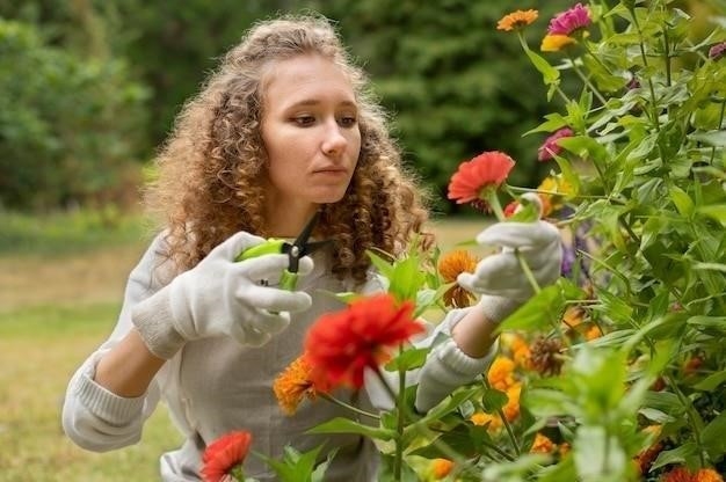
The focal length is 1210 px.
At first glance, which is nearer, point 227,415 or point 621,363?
point 621,363

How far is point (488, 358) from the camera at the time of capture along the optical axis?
1680 millimetres

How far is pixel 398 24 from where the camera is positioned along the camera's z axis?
19.1 meters

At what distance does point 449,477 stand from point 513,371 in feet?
3.03

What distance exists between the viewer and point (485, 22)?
18.3 meters

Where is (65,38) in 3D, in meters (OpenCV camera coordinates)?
(-3.62, -2.46, 14.73)

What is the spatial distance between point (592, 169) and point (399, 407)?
214cm

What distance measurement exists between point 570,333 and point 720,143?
711mm

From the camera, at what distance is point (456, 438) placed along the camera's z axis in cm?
171

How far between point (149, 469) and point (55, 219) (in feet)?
36.3

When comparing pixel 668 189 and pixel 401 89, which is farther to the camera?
pixel 401 89

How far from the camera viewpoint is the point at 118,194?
14.3 metres

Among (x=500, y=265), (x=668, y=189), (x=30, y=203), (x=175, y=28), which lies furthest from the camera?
(x=175, y=28)

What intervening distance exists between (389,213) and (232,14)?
19.9m

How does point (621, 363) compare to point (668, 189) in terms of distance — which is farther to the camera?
point (668, 189)

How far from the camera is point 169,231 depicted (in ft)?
6.56

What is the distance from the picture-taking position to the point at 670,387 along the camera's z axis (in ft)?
6.20

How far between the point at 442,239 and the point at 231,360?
9532 mm

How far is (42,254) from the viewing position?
10.7 meters

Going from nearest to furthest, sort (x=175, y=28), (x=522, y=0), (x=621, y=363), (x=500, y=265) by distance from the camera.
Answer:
(x=621, y=363)
(x=500, y=265)
(x=522, y=0)
(x=175, y=28)

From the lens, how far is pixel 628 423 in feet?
4.20

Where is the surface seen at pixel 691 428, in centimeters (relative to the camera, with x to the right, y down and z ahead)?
(47, 27, 175)

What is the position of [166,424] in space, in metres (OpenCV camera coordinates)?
(-0.67, 0.63, 4.16)
